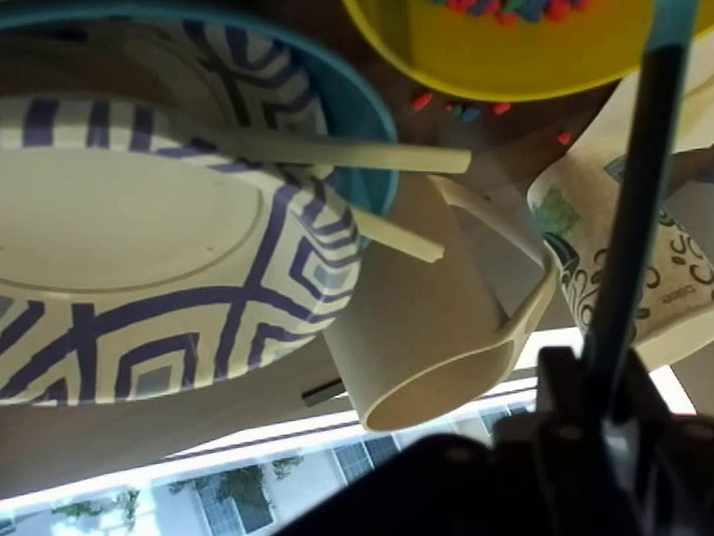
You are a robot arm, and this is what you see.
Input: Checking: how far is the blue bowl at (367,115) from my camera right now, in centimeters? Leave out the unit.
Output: 22.5
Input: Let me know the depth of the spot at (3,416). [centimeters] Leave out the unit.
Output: 43.4
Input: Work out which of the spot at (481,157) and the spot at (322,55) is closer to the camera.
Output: spot at (322,55)
